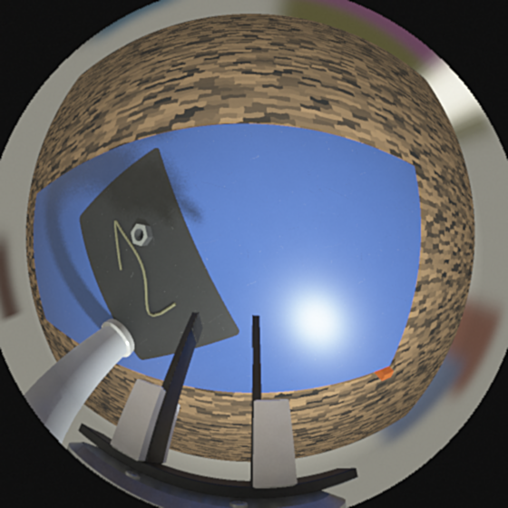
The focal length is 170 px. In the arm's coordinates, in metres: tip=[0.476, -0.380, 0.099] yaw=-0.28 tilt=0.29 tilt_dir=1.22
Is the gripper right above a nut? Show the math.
Nut: pixel (137, 233)
Spot straight below the gripper: (239, 278)
Gap right in the image ≈ -0.171 m
Gap up in the image ≈ 0.070 m
Image right, in the arm's axes = (cos(yaw), sin(yaw)) = (cos(-0.28), sin(-0.28)) = (0.961, -0.276)
Image up, in the arm's axes = (-sin(yaw), cos(yaw)) = (0.276, 0.961)
Move = gap right * image right + gap up * image up = -0.171 * (0.961, -0.276) + 0.070 * (0.276, 0.961) = (-0.145, 0.114) m
Goal = tip + move = (0.476, -0.380) + (-0.145, 0.114) = (0.331, -0.266) m
Distance to move = sqrt((-0.145)^2 + 0.114^2) = 0.184 m
Lined up (within 0.02 m)? 0.184 >= 0.02, so no
